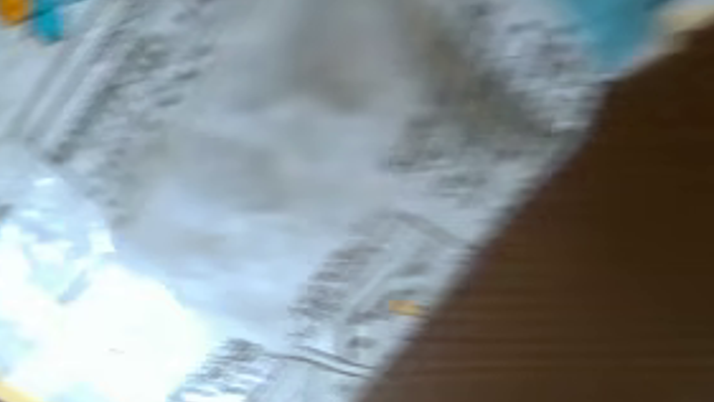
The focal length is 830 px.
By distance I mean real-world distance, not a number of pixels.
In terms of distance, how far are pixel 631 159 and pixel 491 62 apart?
0.043 metres

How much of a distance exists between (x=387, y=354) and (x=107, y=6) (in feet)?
0.379

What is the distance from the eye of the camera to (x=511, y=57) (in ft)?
0.584

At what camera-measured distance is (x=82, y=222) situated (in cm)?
17.8

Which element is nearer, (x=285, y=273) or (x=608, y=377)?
(x=285, y=273)

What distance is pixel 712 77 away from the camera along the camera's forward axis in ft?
0.621

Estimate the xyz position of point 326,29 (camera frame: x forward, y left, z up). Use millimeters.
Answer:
(167, 7, 35)

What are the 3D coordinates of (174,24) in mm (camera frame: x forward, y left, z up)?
(160, 36, 35)

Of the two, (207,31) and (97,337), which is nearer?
(207,31)

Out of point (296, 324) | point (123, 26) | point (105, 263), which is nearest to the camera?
point (123, 26)

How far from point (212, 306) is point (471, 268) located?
0.209 ft

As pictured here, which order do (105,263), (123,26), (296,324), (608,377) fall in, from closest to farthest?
(123,26) < (105,263) < (296,324) < (608,377)

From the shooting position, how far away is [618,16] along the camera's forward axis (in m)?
0.175

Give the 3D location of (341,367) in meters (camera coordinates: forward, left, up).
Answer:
(0.219, 0.005, -0.043)

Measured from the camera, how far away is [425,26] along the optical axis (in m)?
0.171

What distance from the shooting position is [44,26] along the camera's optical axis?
0.503 ft

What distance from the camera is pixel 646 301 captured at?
0.222 m

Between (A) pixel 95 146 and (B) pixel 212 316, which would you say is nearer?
(A) pixel 95 146

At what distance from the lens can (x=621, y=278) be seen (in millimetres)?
217

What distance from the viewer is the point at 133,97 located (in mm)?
166

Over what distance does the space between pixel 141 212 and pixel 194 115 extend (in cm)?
2.7
